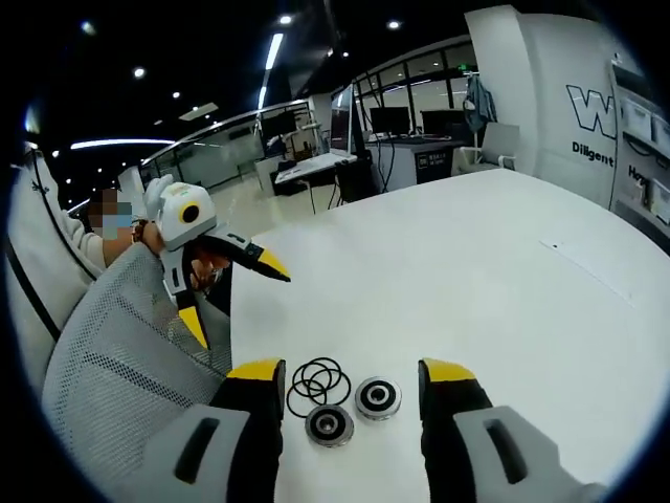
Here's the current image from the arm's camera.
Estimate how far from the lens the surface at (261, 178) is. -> 3549 mm
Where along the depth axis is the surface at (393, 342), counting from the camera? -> 236 mm
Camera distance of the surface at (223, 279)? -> 820 mm
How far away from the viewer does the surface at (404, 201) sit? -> 580 mm
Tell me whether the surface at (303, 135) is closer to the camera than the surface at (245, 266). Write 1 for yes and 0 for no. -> 0
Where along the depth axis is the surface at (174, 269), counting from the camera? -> 202 mm
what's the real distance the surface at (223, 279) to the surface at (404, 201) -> 750 mm
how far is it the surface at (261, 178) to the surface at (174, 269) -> 3846 mm
